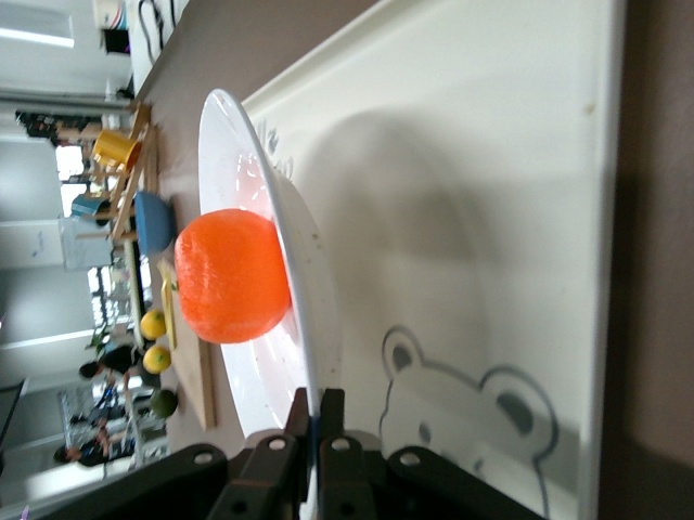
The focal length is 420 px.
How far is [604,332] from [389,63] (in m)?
0.148

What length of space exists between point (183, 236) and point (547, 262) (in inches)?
6.58

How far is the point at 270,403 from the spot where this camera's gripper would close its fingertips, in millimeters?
108

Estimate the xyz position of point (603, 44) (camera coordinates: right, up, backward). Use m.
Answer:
(0.070, 0.060, -0.115)

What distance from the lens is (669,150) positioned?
0.108 metres

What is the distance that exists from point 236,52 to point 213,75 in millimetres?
88

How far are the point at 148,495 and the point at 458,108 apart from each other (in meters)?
0.160

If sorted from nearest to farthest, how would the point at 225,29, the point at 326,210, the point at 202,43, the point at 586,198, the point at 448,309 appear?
1. the point at 586,198
2. the point at 448,309
3. the point at 326,210
4. the point at 225,29
5. the point at 202,43

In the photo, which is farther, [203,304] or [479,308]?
[203,304]

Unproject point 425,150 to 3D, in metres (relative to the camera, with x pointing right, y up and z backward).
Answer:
(0.033, 0.049, -0.182)

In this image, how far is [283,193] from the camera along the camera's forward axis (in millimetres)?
159

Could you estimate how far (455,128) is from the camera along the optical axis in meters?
0.166

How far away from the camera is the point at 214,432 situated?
682 mm

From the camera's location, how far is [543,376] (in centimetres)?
14.3

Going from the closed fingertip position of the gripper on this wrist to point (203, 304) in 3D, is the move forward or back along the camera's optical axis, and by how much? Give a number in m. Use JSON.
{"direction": "forward", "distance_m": 0.041}

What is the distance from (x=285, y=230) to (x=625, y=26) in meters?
0.114

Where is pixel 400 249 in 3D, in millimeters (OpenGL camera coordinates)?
(25, 6, -204)

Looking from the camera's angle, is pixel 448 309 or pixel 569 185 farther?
pixel 448 309

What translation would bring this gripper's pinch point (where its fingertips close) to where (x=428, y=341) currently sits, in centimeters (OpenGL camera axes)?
(4.7, 2.3, -3.0)

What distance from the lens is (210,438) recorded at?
0.707 metres

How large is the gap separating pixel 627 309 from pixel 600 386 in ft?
0.084

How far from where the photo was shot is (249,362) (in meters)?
0.282

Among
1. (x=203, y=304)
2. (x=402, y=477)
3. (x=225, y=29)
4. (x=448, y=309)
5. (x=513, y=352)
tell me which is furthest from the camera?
(x=225, y=29)

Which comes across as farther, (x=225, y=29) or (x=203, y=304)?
(x=225, y=29)

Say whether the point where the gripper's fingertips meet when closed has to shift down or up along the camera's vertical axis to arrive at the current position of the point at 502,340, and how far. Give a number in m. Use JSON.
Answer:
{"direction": "up", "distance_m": 0.030}

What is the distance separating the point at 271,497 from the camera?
0.089 m

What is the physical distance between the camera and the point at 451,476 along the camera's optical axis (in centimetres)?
10.3
